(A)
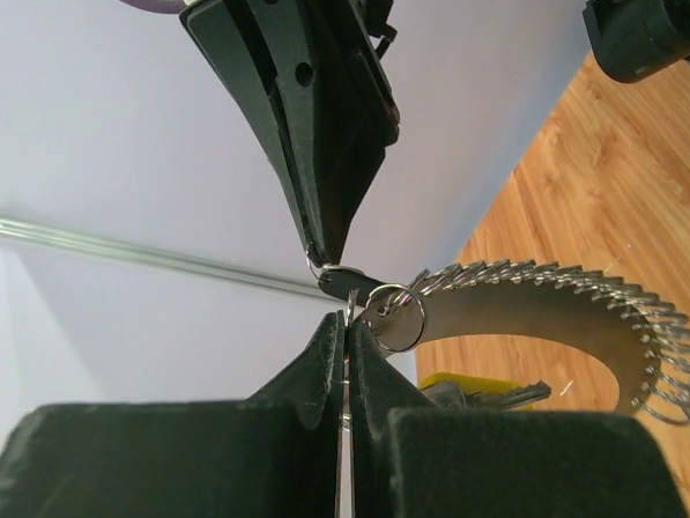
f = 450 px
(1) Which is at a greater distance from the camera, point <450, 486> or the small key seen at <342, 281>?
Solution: small key seen at <342, 281>
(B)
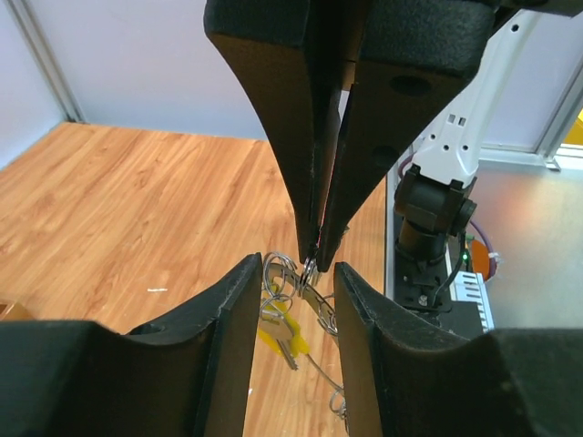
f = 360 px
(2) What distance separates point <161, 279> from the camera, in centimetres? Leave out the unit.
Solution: 48.0
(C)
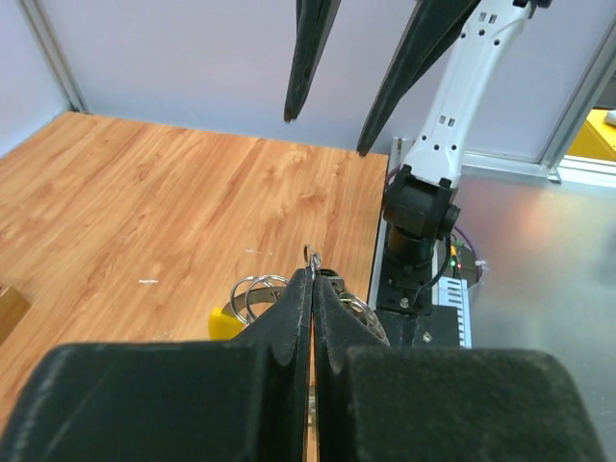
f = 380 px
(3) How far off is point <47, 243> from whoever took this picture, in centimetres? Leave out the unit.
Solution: 55.3
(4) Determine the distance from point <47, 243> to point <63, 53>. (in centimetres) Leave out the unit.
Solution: 47.8
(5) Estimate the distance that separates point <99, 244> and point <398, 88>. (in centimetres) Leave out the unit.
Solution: 54.9
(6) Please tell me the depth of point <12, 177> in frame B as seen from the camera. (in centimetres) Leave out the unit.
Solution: 64.3
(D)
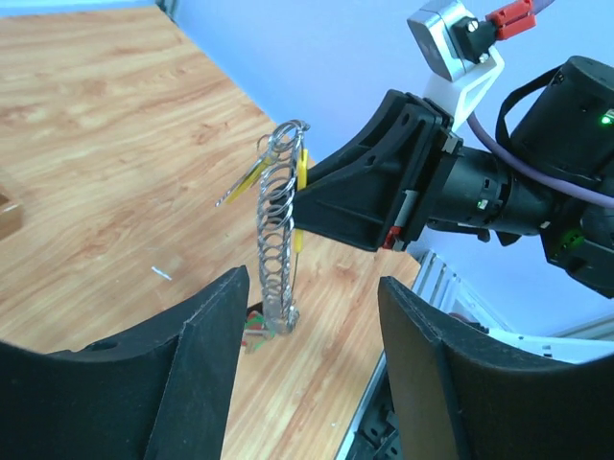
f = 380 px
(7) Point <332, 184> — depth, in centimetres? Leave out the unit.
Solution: 24.7
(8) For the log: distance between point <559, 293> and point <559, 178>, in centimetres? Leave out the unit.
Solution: 55.4
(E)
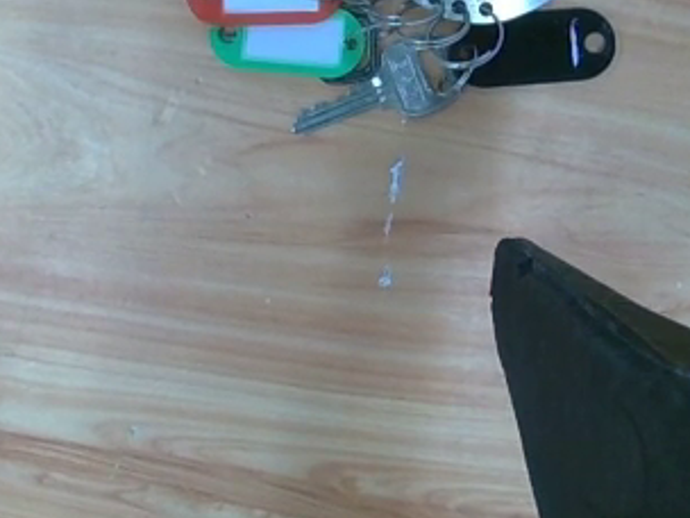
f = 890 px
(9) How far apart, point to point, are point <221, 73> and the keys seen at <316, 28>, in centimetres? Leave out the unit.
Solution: 3.4
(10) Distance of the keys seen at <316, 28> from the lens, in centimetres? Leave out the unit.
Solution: 26.7
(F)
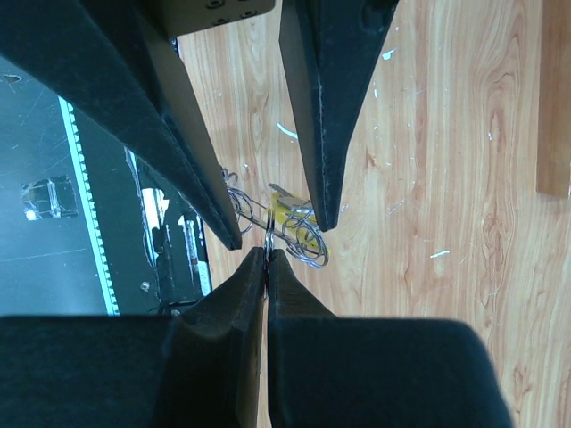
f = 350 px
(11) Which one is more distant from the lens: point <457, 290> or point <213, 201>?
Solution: point <457, 290>
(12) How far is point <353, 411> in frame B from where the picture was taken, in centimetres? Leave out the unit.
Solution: 9.0
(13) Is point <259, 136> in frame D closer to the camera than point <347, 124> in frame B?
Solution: no
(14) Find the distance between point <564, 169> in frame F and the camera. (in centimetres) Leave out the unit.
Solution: 39.1
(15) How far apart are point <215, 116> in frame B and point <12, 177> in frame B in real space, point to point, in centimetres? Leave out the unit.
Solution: 39.7
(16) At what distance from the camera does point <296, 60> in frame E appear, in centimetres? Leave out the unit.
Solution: 26.9
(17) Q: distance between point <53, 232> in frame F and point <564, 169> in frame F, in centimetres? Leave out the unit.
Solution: 58.9
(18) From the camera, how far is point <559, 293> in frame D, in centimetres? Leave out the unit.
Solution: 68.8
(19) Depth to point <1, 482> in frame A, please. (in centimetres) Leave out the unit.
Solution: 3.1
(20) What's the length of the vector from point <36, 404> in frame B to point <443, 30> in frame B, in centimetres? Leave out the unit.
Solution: 7.4
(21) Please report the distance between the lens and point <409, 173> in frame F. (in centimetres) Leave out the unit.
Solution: 41.6
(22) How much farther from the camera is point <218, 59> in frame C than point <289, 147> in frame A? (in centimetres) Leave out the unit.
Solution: 52.5
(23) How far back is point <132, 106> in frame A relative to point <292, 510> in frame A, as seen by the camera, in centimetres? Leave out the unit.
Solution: 71.3
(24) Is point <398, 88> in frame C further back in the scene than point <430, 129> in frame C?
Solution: no
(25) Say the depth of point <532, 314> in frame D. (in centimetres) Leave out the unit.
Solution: 73.2
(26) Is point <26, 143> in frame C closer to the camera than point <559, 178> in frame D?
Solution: no
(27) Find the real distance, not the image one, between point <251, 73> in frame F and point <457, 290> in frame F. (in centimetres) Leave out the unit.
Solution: 38.0
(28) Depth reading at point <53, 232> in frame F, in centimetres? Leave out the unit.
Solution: 39.8
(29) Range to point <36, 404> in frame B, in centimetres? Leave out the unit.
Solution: 3.0
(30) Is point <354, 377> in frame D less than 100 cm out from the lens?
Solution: yes
